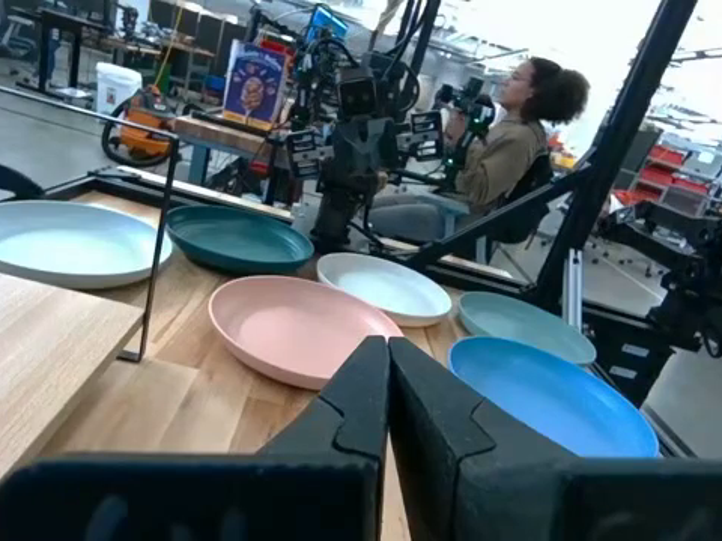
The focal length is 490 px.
What's the depth to the spot at (694, 436) (cm)?
Answer: Around 253.9 cm.
Could you estimate how far the spot at (423, 152) is from the camera (cm)?
Answer: Around 61.9 cm.
What's the distance to the spot at (163, 274) from the camera position (cm)?
Answer: Around 56.6 cm.
Measure how much further back the spot at (357, 230) is relative to the spot at (458, 331). [cm]
Answer: Around 17.4 cm.
Need depth of the spot at (546, 411) from the camera. [cm]
Answer: Around 49.9 cm.
